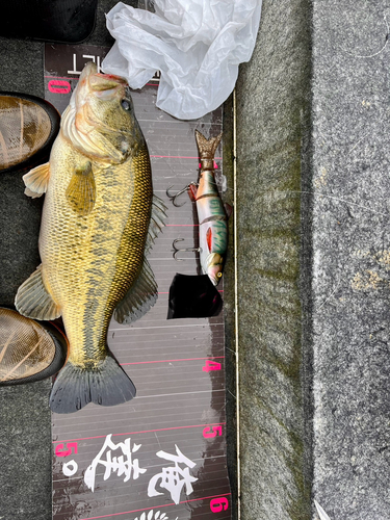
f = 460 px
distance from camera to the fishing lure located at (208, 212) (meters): 0.67
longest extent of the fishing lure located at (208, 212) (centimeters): 22
